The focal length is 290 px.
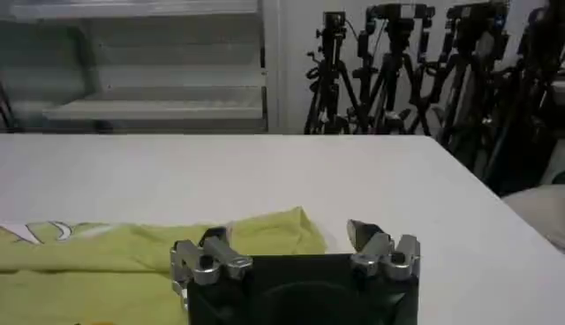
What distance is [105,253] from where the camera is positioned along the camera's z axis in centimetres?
32.7

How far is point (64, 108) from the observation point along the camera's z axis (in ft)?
3.882

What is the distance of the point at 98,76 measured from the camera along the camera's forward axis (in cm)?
143.7

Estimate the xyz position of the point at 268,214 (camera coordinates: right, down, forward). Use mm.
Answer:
(-23, 60, 384)

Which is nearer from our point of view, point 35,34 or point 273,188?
point 273,188

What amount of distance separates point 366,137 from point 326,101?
0.491 meters

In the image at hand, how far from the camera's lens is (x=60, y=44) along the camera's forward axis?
133.6 cm

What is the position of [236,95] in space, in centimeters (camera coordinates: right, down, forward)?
(-22.1, -32.0, 129.5)

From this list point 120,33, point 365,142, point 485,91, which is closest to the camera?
point 365,142

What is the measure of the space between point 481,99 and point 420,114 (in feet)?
0.809

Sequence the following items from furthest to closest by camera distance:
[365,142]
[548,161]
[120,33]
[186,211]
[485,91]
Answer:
[120,33] > [548,161] > [485,91] > [365,142] > [186,211]

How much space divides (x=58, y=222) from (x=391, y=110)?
3.911ft

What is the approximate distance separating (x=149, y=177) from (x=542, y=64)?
1.338 metres

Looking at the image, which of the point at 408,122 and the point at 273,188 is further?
the point at 408,122

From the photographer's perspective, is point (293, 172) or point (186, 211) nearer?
point (186, 211)

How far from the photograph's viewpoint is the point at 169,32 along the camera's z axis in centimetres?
134.2

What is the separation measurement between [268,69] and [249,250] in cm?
119.9

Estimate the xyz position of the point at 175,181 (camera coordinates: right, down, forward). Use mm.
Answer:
(-185, 22, 487)

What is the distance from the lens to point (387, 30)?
113.5 cm

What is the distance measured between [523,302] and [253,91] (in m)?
1.235

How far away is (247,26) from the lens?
1.316 meters

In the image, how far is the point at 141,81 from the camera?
1.441 meters

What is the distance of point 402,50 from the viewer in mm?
1139
